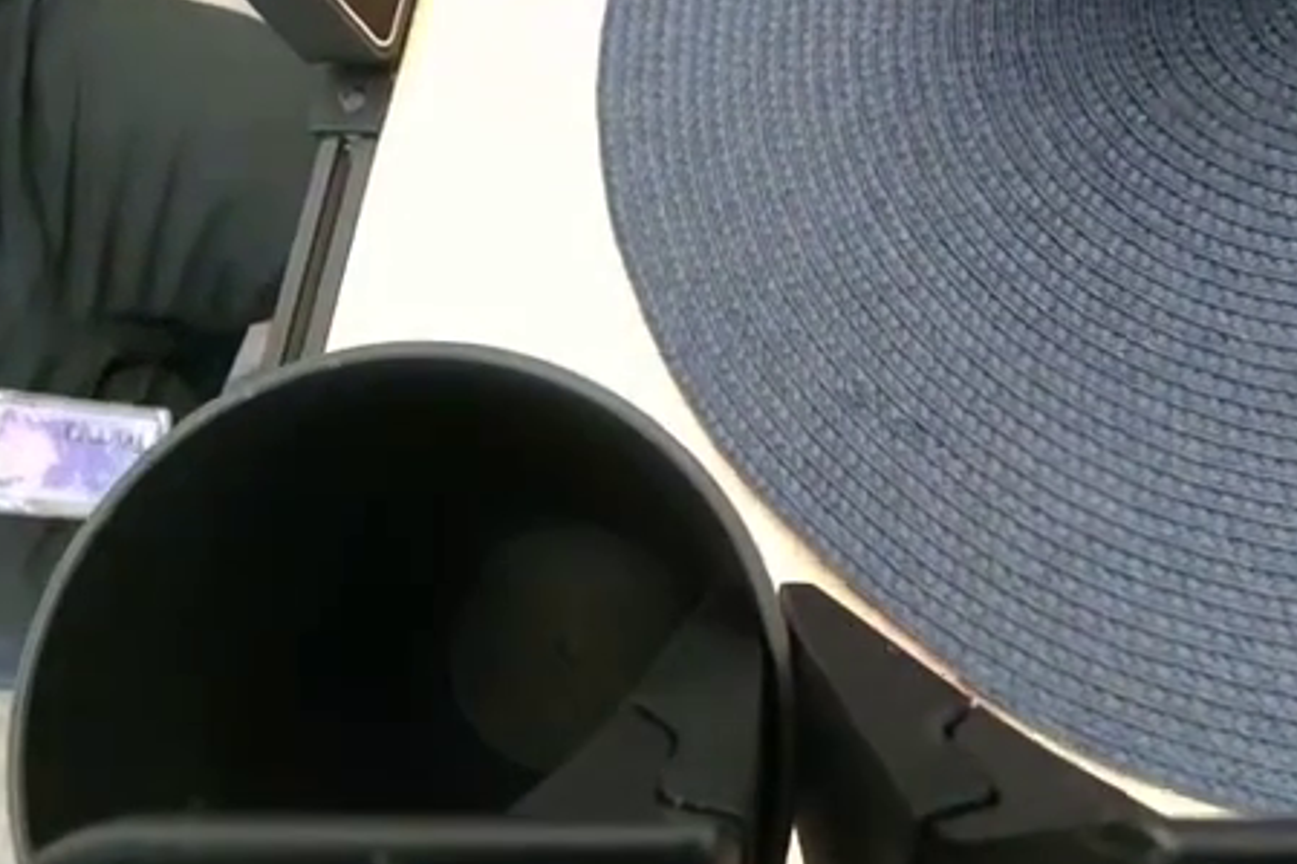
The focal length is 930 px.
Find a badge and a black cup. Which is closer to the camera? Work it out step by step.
Badge: at (30, 455), depth: about 53.3 cm
Black cup: at (319, 631), depth: about 13.5 cm
Compare the depths: 13.5 < 53.3
Closer: black cup
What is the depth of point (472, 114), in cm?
27.6
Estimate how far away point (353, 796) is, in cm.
13.4
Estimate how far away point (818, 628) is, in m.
0.090
